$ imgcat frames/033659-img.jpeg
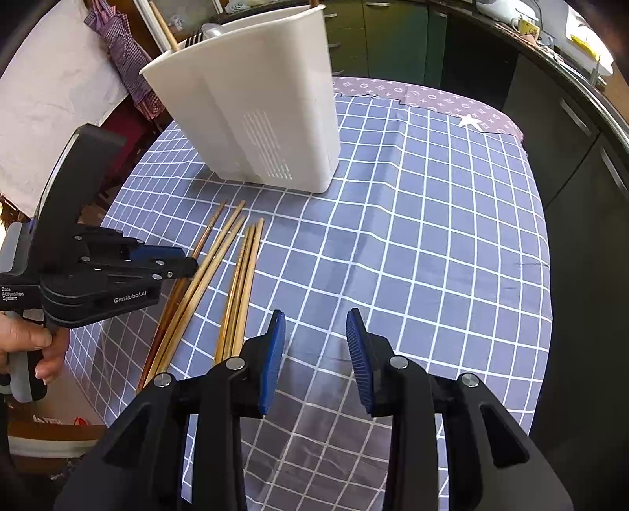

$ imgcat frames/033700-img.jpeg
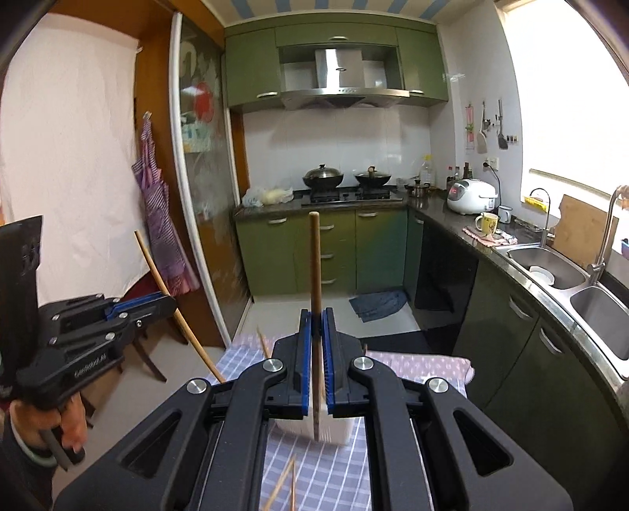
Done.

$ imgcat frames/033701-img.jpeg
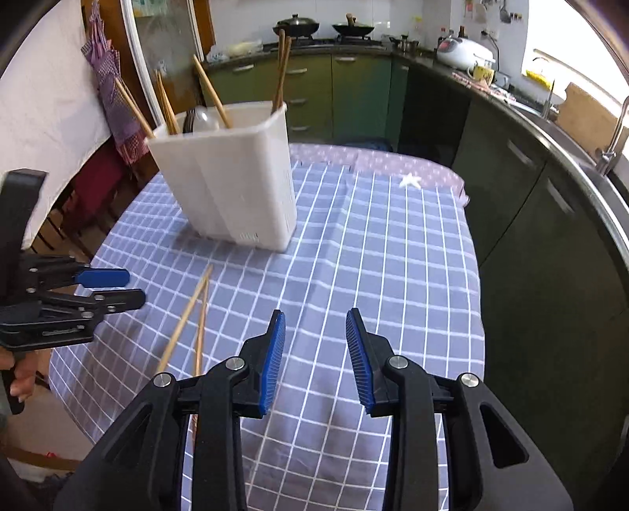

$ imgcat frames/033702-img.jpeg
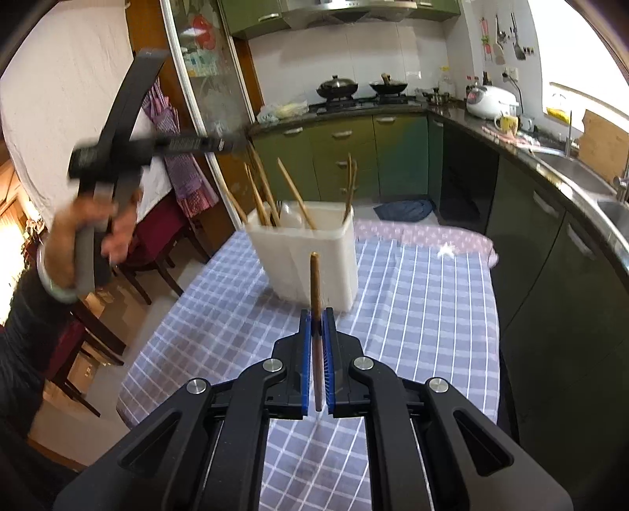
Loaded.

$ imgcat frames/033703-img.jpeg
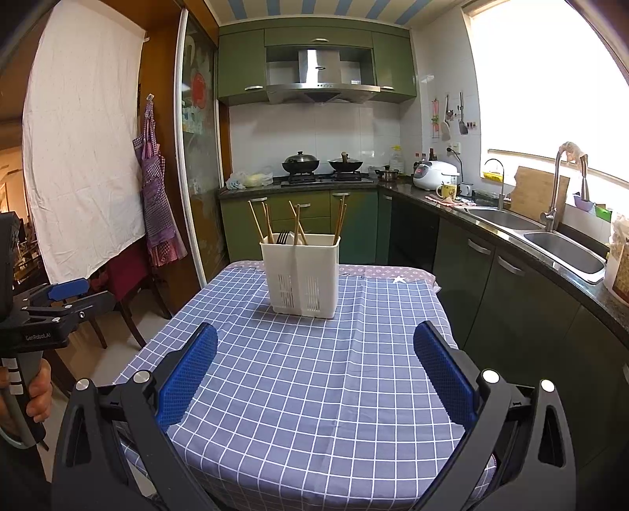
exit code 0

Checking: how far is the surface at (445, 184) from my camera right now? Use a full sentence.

The camera sees the surface at (445, 184) at a depth of 1147 millimeters.

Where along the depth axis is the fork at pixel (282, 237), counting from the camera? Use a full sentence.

The distance from the camera to the fork at pixel (282, 237) is 475 millimeters.

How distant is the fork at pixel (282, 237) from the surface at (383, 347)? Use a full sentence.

Going straight from the surface at (383, 347) to the fork at pixel (282, 237) covers 283 millimeters.

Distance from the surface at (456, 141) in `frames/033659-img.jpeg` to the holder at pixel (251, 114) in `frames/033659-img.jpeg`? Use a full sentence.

A string stretched from the holder at pixel (251, 114) in `frames/033659-img.jpeg` to the surface at (456, 141) in `frames/033659-img.jpeg` would measure 225 millimeters.

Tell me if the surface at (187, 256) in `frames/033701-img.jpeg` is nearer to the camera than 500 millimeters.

yes

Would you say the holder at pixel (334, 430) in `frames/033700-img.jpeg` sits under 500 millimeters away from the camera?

yes

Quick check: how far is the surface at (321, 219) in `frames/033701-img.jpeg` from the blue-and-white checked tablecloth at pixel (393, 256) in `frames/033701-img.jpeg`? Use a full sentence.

In the real scene, the surface at (321, 219) in `frames/033701-img.jpeg` and the blue-and-white checked tablecloth at pixel (393, 256) in `frames/033701-img.jpeg` are separated by 102 millimeters, point to point.

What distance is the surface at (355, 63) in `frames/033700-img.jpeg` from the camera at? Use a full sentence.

From the lens, the surface at (355, 63) in `frames/033700-img.jpeg` is about 1391 millimeters away.

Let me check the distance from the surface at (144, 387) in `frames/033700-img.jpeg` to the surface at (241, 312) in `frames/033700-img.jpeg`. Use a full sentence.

A straight line from the surface at (144, 387) in `frames/033700-img.jpeg` to the surface at (241, 312) in `frames/033700-img.jpeg` would be 959 millimeters long.

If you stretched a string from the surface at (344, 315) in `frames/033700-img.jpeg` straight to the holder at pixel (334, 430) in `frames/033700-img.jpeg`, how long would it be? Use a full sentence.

From the surface at (344, 315) in `frames/033700-img.jpeg` to the holder at pixel (334, 430) in `frames/033700-img.jpeg` it is 1517 millimeters.

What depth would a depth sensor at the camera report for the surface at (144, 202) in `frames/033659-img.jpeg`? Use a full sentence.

The surface at (144, 202) in `frames/033659-img.jpeg` sits 270 millimeters from the camera.

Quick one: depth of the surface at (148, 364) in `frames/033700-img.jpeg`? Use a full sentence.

The surface at (148, 364) in `frames/033700-img.jpeg` is at a depth of 1143 millimeters.

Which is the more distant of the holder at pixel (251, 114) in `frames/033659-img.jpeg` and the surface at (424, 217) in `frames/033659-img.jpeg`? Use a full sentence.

For the holder at pixel (251, 114) in `frames/033659-img.jpeg` versus the surface at (424, 217) in `frames/033659-img.jpeg`, the deeper object is the surface at (424, 217) in `frames/033659-img.jpeg`.

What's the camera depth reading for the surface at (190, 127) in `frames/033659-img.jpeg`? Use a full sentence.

Measured from the camera, the surface at (190, 127) in `frames/033659-img.jpeg` is 172 millimeters away.

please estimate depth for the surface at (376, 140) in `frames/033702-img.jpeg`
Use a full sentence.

The surface at (376, 140) in `frames/033702-img.jpeg` is at a depth of 1509 millimeters.

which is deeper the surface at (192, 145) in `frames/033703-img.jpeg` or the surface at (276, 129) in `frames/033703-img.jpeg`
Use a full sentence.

Between the surface at (192, 145) in `frames/033703-img.jpeg` and the surface at (276, 129) in `frames/033703-img.jpeg`, the more distant from the lens is the surface at (276, 129) in `frames/033703-img.jpeg`.

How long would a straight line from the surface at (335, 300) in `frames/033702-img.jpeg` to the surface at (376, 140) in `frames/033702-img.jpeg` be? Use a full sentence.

The estimated distance from the surface at (376, 140) in `frames/033702-img.jpeg` to the surface at (335, 300) in `frames/033702-img.jpeg` is 1520 millimeters.

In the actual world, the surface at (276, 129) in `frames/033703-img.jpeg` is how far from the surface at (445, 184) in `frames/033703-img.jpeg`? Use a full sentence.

The distance separating the surface at (276, 129) in `frames/033703-img.jpeg` and the surface at (445, 184) in `frames/033703-img.jpeg` is roughly 1634 millimeters.

